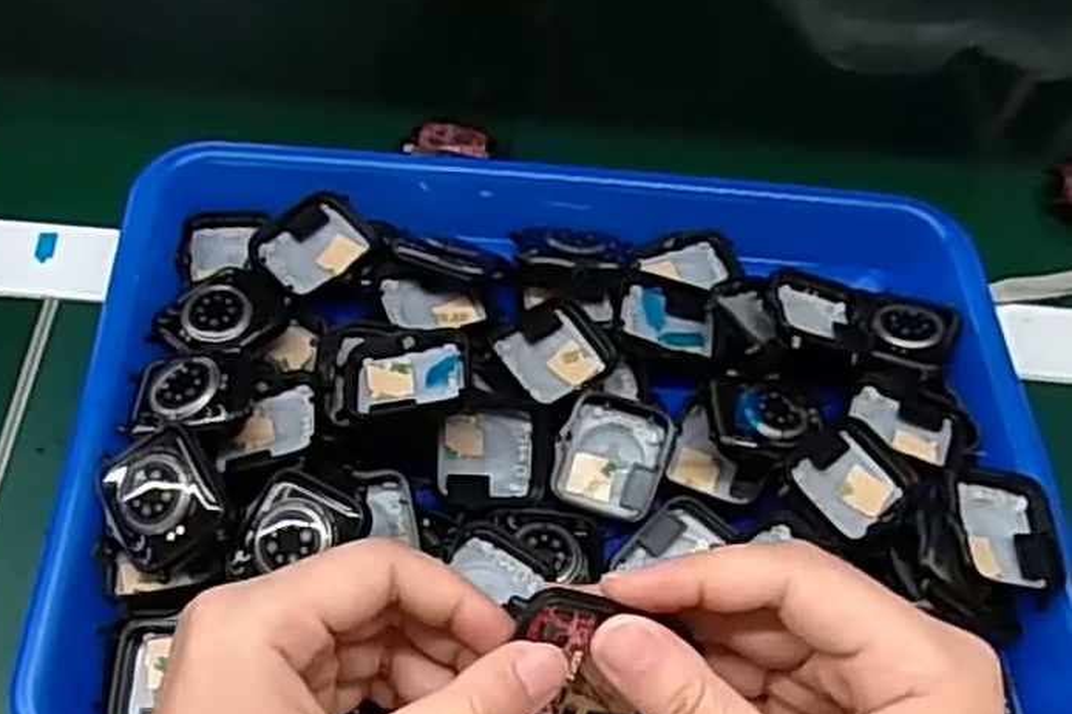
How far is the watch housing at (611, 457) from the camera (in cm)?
34.1
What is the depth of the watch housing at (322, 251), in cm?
37.0
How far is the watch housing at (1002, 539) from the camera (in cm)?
32.0
